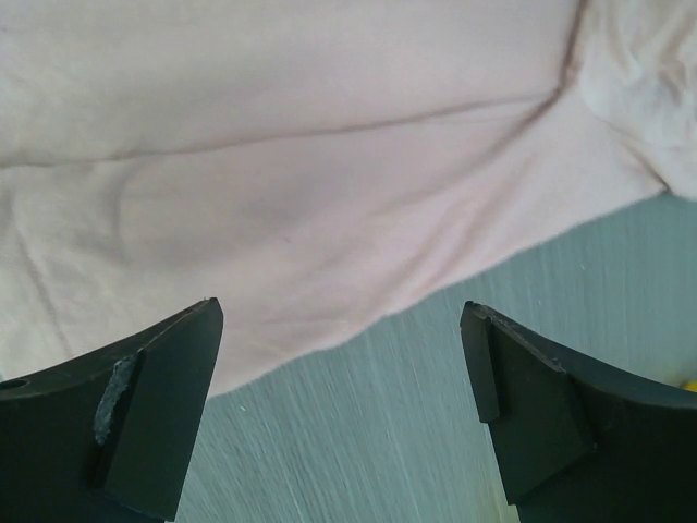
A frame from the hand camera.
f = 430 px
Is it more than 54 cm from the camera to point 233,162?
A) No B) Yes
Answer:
A) No
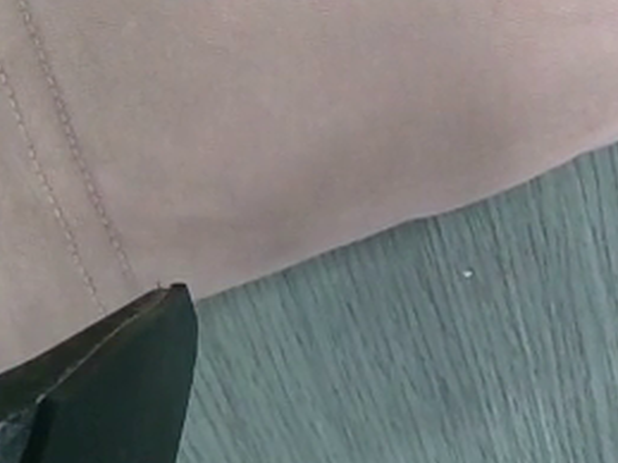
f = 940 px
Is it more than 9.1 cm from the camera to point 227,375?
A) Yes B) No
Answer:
A) Yes
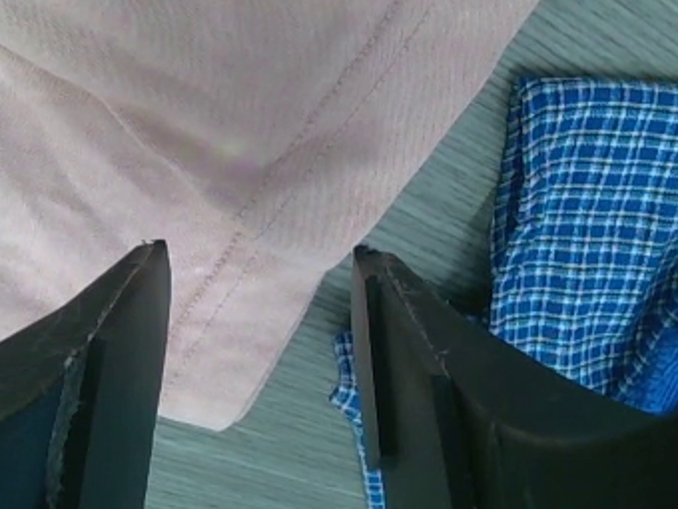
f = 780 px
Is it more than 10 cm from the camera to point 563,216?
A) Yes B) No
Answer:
A) Yes
